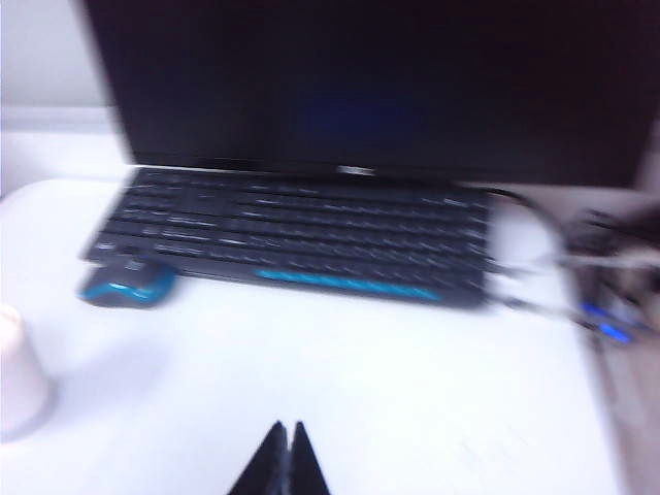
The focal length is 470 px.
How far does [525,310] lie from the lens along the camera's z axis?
439 millimetres

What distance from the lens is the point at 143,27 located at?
1.407 ft

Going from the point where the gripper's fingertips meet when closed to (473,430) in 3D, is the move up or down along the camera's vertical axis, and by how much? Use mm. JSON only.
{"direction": "down", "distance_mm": 101}

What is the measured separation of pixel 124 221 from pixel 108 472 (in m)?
0.286

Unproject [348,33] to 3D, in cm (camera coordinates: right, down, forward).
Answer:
(1.0, -17.9, 39.7)

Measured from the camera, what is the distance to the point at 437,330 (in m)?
0.426

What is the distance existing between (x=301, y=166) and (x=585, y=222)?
0.325m

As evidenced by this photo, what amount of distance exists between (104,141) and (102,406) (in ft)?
1.276

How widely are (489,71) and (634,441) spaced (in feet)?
1.074

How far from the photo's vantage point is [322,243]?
48.7 centimetres

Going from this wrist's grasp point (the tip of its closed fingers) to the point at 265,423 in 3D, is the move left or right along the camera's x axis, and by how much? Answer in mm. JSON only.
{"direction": "left", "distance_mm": 46}

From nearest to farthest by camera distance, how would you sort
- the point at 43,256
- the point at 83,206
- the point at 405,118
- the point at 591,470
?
the point at 591,470, the point at 405,118, the point at 43,256, the point at 83,206

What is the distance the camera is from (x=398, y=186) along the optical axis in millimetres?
533

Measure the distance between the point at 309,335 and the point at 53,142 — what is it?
489 mm

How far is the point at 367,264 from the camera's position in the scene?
18.33 inches

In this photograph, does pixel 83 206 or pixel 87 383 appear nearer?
pixel 87 383

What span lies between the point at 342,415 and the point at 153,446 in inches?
5.72

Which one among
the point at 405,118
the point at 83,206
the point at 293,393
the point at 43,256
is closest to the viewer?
the point at 293,393

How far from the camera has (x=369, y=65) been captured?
41.2cm

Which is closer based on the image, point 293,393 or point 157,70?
point 293,393

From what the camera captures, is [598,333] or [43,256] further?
[43,256]

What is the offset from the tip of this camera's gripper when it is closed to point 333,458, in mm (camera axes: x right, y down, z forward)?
(7, 116, 243)

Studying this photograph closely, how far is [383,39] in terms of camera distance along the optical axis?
0.395 meters

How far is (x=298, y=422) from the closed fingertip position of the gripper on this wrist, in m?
0.286

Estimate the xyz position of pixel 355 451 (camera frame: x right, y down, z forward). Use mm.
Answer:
(14, 149, 342)

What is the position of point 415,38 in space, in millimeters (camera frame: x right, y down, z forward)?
(66, -172, 390)

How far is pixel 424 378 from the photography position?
388mm
